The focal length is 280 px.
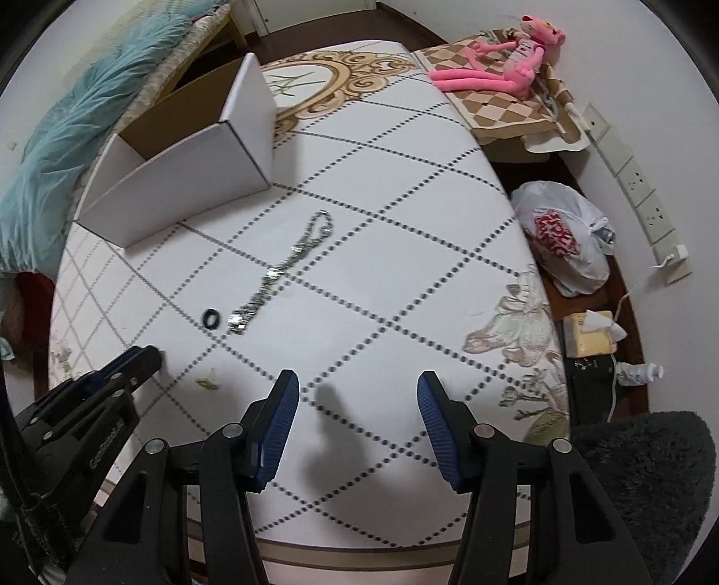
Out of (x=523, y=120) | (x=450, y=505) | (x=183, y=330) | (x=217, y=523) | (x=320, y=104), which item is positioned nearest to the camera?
(x=217, y=523)

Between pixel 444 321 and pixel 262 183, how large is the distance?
0.154m

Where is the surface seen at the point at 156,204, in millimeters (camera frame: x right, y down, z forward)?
(-157, -80, 164)

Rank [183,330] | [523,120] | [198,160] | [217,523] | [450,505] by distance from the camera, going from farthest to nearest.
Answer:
[523,120] → [183,330] → [198,160] → [450,505] → [217,523]

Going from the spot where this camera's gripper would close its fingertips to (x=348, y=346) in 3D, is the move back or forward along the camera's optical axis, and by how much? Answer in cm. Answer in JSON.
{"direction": "forward", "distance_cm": 1.9}

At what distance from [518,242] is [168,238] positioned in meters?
0.265

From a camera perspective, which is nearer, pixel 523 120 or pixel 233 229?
pixel 233 229

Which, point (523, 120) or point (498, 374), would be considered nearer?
point (498, 374)

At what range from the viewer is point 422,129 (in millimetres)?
180

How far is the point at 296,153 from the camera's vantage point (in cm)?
19.1

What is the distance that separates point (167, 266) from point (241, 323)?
0.094 meters

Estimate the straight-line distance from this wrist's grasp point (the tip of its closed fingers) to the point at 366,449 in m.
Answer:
0.039

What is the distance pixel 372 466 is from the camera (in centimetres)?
12.9

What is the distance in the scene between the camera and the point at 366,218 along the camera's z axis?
166 mm

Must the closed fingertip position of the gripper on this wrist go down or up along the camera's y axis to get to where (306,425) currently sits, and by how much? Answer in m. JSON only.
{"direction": "down", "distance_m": 0.028}

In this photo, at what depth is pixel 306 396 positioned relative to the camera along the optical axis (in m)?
0.144

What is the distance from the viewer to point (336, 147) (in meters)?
0.186

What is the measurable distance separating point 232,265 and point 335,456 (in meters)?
0.136

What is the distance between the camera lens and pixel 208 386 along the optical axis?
0.153 m

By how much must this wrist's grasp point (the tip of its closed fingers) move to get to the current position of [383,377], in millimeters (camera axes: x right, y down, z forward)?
(13, 0, 12)

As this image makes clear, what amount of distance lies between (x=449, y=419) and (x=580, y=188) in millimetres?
808

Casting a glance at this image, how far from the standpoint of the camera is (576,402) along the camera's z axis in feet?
1.476

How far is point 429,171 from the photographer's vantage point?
6.65 inches

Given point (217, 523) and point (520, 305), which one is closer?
point (217, 523)

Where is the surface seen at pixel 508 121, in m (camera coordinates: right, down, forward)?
(0.331, -0.404, 0.441)

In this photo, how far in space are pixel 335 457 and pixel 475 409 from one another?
0.078 metres

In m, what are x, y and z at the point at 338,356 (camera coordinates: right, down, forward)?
(-0.010, 0.027, 0.147)
